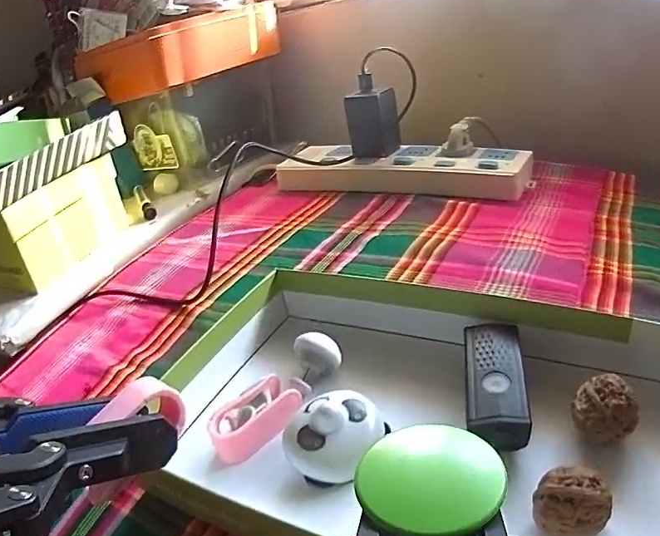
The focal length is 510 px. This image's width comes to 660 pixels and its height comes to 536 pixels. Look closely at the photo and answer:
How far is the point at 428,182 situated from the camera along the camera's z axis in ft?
1.493

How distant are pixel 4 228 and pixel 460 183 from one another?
442 millimetres

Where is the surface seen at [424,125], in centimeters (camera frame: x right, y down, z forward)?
(11.0, -18.0, 61.6)

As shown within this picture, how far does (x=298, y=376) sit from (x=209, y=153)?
447 millimetres

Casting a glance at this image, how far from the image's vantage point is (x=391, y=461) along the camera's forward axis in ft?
0.343

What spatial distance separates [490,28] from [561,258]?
33.0 centimetres

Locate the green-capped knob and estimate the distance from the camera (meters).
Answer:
(430, 479), 0.098 meters

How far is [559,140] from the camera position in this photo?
0.524m

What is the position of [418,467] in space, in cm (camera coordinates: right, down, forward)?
(1.8, 4.2, 10.2)

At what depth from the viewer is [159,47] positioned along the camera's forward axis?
52.5 cm

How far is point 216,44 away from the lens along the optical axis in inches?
22.03

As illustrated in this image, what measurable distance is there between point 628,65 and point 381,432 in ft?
1.537

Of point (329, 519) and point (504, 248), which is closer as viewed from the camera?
point (329, 519)

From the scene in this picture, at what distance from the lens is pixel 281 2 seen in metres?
0.630

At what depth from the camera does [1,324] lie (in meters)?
0.443

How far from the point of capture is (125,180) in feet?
2.208

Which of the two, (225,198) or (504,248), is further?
(225,198)

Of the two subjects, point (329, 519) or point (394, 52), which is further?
point (394, 52)
